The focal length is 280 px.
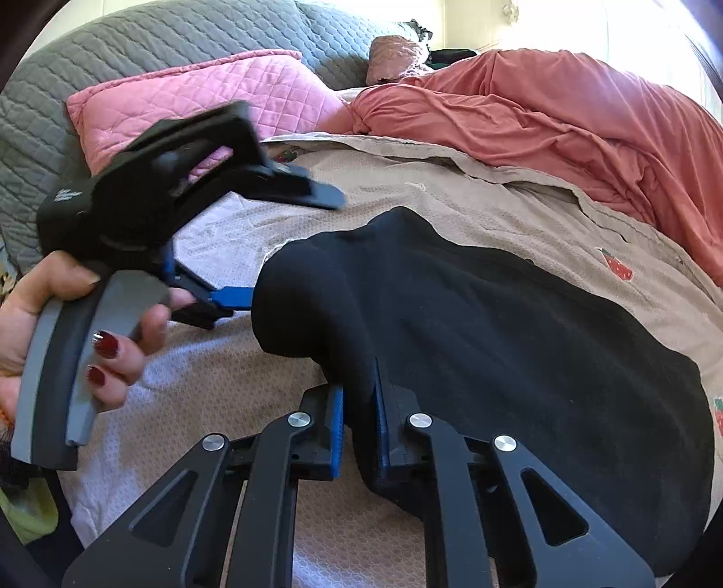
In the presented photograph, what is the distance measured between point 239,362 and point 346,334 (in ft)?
0.337

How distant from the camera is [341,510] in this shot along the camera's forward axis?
0.351 feet

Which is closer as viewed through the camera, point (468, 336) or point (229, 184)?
point (229, 184)

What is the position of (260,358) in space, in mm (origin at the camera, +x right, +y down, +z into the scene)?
(-65, 40, 173)

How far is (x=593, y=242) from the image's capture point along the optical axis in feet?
0.913

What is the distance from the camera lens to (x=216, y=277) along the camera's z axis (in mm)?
246

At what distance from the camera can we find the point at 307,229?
0.296 meters

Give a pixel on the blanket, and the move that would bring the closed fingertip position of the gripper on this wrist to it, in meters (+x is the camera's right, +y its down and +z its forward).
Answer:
[452, 195], offset (0.128, -0.178, 0.219)

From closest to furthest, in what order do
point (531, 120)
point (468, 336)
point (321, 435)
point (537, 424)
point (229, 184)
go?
point (321, 435) → point (229, 184) → point (537, 424) → point (468, 336) → point (531, 120)

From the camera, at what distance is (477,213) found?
313 mm

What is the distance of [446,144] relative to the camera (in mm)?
430

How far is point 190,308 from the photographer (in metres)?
0.162

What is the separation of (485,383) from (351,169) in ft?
1.247

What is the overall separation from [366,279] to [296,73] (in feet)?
2.248

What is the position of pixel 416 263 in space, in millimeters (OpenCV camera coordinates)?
(44, -26, 207)

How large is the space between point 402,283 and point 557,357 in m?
0.122

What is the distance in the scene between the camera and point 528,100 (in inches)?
14.28

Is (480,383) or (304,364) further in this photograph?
(304,364)
